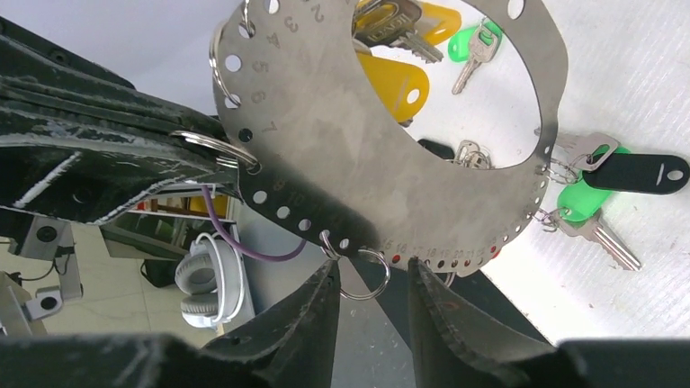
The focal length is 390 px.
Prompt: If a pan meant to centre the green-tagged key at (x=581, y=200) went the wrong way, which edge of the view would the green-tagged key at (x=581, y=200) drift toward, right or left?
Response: right

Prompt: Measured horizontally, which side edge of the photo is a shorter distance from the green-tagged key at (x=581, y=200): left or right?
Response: right

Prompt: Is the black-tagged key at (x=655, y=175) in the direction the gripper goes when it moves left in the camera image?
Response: no

